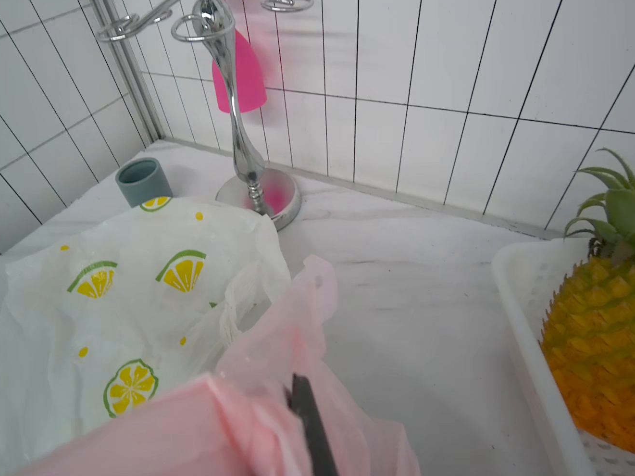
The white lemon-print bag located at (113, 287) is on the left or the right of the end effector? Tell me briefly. The white lemon-print bag? left.
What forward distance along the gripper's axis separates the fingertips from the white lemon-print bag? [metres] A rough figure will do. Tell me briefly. The white lemon-print bag: 0.24 metres.
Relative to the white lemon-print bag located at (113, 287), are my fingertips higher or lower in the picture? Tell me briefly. The fingertips are lower in the picture.
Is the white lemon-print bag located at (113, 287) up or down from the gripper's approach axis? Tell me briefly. Shift down.
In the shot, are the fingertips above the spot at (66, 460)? Yes.
